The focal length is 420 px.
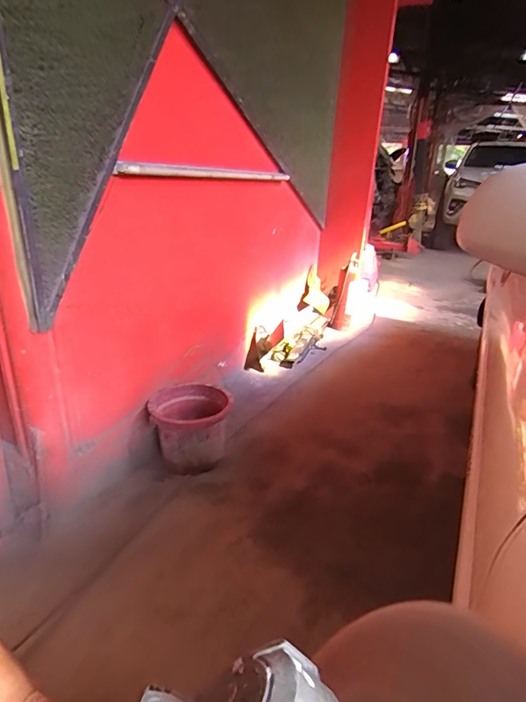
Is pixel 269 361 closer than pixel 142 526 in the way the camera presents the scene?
No

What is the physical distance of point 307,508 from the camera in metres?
1.32

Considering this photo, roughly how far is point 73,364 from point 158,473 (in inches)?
18.74

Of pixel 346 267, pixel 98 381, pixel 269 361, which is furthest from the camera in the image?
pixel 346 267

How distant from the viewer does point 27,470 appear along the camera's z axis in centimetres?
111.2

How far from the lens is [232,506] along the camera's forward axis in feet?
4.26

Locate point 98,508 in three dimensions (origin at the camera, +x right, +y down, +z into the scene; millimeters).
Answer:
(-463, 444, 1183)

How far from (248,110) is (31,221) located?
38.69 inches

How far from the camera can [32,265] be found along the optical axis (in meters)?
0.88

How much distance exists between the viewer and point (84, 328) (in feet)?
3.56

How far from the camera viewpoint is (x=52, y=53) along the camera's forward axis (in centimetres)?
83.1

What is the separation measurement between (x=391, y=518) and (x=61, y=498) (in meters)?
0.95

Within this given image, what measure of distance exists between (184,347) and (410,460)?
3.135ft

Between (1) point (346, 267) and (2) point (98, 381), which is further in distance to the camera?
(1) point (346, 267)

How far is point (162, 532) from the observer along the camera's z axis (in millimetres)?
1166

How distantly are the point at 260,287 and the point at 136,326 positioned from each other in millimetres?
973

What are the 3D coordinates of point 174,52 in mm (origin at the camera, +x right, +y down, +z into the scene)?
(-250, -847, 1191)

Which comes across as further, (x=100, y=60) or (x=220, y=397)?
(x=220, y=397)

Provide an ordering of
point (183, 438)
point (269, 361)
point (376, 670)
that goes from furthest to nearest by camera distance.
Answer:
point (269, 361) > point (183, 438) > point (376, 670)

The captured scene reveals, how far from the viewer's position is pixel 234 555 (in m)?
1.15

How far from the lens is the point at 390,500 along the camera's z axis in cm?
136.7

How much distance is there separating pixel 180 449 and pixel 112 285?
0.56 meters

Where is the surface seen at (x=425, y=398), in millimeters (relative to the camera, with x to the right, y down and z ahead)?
(828, 241, 2140)
